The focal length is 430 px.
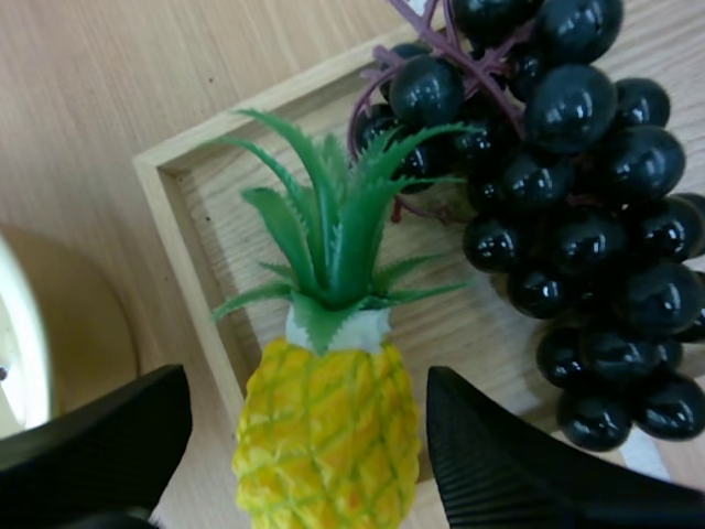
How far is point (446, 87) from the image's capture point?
0.390 feet

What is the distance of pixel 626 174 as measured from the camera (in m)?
0.111

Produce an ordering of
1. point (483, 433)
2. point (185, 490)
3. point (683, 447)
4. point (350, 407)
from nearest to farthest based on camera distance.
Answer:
point (483, 433) < point (350, 407) < point (683, 447) < point (185, 490)

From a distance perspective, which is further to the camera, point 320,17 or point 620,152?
point 320,17

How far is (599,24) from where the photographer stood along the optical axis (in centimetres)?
10.4

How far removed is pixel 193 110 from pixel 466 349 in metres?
0.156

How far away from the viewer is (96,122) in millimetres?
197

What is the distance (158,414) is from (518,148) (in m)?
0.116

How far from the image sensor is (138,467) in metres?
0.090

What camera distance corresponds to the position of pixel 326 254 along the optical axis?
11.7 cm

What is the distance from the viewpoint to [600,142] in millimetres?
115

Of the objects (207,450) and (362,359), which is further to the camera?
(207,450)

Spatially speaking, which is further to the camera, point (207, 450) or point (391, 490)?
point (207, 450)

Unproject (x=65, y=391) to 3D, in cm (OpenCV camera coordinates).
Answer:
(-8.7, 3.7, 12.7)

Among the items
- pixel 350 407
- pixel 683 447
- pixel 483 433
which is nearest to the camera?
pixel 483 433

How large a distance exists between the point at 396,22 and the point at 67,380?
182 millimetres

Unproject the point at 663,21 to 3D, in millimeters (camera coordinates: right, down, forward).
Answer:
(115, -92, 158)

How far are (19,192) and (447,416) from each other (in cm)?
21.9

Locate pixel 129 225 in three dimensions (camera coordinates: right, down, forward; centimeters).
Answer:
(-10.2, -2.0, 19.1)

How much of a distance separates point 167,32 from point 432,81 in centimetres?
14.4

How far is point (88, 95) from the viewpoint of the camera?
0.198 meters

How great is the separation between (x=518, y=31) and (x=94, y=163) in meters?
0.184

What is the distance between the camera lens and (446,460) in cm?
9.8
